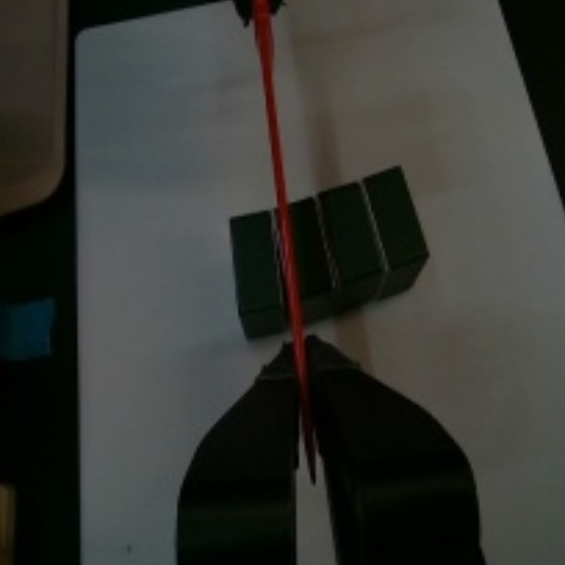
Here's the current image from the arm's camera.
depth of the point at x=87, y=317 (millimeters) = 221
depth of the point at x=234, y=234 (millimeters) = 188
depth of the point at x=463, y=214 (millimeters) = 218
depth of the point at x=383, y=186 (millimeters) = 188
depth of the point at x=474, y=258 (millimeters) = 211
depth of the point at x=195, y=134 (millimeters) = 246
